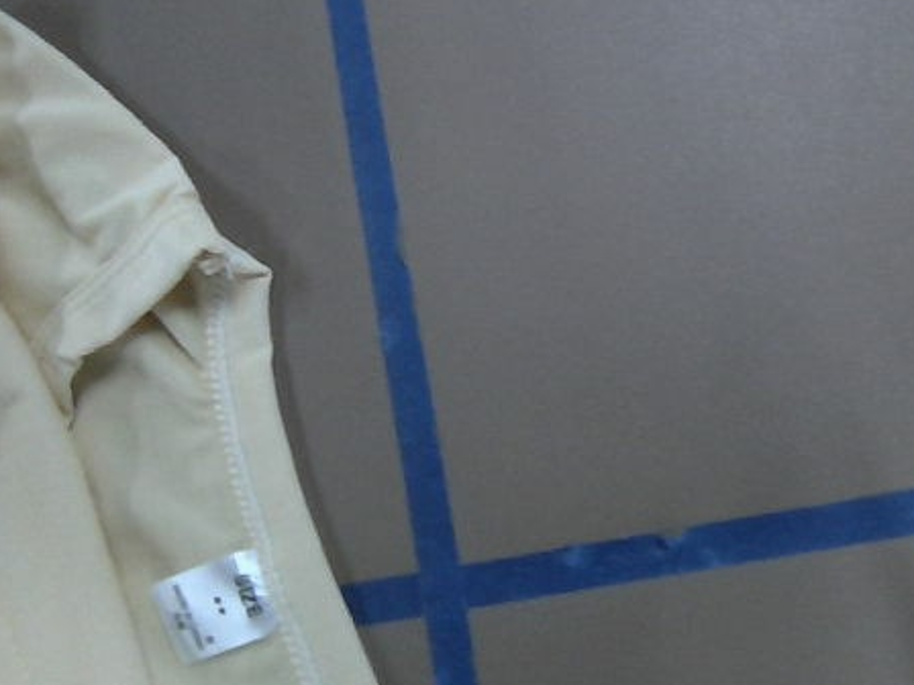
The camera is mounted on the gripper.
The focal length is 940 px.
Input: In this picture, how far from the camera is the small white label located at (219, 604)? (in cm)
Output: 22.0 centimetres
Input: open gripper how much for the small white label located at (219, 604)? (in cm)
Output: 2.6 centimetres
